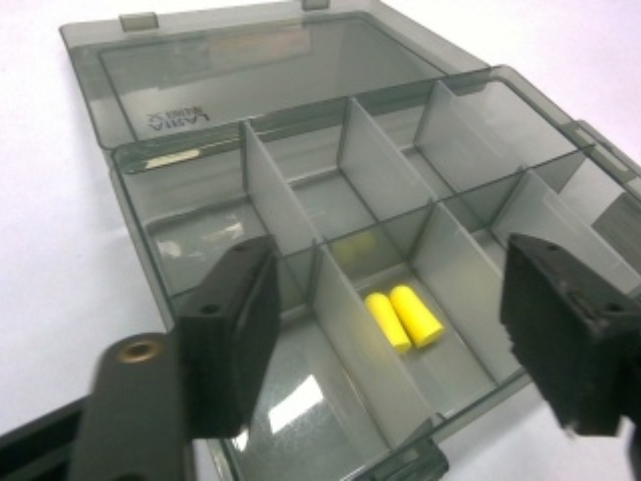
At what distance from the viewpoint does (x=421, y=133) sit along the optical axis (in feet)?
0.74

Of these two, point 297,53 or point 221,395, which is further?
point 297,53

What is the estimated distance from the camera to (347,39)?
29.4cm

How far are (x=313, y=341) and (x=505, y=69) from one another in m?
0.17

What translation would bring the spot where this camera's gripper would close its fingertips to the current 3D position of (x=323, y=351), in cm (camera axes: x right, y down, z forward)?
(-1.6, 3.3, 4.7)

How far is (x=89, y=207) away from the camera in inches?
7.48

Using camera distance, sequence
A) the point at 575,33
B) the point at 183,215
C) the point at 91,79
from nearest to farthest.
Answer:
the point at 183,215 → the point at 91,79 → the point at 575,33

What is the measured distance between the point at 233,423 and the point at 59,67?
245 mm

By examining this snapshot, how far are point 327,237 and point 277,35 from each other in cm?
16.5

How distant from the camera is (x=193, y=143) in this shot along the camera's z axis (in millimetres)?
168

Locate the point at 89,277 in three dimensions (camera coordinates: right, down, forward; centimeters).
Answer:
(-8.7, 1.4, 17.0)

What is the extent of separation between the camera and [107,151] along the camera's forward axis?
159 mm

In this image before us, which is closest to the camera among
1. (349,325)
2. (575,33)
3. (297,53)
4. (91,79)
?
(349,325)

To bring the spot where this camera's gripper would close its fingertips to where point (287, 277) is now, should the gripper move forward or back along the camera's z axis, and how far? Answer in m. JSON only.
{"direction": "forward", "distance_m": 0.033}

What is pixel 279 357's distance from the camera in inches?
6.17

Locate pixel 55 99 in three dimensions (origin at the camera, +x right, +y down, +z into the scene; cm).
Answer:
(-13.3, -7.1, 22.7)

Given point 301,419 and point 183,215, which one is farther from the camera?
point 183,215

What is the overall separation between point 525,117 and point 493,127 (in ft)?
0.07

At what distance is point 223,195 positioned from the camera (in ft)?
0.64

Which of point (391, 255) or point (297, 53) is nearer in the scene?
point (391, 255)

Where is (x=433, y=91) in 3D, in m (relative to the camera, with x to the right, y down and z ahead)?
(0.055, -0.072, 0.207)

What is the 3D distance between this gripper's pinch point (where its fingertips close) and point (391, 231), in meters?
0.04

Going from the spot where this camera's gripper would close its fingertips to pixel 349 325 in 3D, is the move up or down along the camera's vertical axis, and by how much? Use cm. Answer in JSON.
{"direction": "down", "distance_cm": 2.0}

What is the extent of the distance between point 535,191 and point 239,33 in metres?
0.21

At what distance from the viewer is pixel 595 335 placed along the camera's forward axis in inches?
2.45

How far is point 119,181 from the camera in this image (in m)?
0.14

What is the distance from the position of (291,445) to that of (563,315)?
0.335 feet
